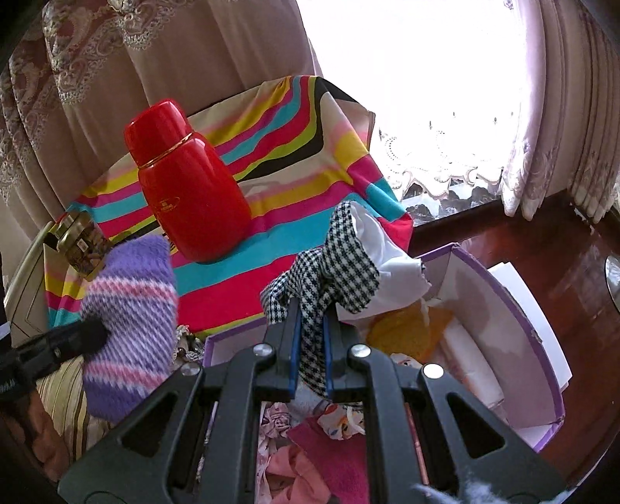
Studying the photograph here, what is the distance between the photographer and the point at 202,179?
0.865 ft

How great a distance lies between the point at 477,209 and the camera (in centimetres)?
94.7

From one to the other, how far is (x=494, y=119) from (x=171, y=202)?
3.938ft

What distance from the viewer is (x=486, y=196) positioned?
94.4 cm

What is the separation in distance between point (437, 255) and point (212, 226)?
0.275 metres

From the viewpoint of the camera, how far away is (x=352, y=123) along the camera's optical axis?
38.4 centimetres

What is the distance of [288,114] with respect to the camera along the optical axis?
0.531 m

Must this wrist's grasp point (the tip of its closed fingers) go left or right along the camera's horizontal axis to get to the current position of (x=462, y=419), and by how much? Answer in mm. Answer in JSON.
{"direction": "right", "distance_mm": 42}

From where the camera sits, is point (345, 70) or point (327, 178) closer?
point (327, 178)

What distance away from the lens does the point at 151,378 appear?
8.6cm

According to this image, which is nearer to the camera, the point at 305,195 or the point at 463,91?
the point at 305,195

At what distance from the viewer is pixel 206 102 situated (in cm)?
57.0

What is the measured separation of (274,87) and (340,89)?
1.022 feet

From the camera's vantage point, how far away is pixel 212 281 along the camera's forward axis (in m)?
0.300

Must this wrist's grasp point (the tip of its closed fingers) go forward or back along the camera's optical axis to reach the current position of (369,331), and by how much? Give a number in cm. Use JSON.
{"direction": "forward", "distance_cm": 15.6}

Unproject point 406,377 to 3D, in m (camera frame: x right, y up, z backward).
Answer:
(0.030, -0.043, -0.063)

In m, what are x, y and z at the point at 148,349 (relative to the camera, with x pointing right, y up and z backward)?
(-0.086, -0.056, -0.093)

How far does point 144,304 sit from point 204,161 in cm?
21.5

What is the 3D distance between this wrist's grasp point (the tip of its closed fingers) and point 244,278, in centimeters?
18.2

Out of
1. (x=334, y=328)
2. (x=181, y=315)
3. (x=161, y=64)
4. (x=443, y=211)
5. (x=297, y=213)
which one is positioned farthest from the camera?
(x=443, y=211)

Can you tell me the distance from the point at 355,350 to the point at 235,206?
0.288m

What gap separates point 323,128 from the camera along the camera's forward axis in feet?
1.301

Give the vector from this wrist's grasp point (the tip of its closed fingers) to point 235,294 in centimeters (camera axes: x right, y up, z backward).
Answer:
(-9.6, -2.7, -14.5)

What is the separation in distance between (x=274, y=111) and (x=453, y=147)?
0.713 m

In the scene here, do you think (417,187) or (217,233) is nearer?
(217,233)

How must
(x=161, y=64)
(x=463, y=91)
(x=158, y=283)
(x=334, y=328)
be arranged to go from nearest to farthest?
1. (x=334, y=328)
2. (x=158, y=283)
3. (x=161, y=64)
4. (x=463, y=91)

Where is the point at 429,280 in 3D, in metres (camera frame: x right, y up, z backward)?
(0.141, -0.047, -0.262)
